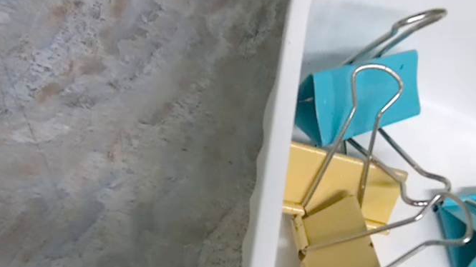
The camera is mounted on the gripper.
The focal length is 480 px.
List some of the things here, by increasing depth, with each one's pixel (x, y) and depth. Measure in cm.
- teal binder clip: [336, 104]; 17.6 cm
- yellow binder clip: [343, 173]; 17.8 cm

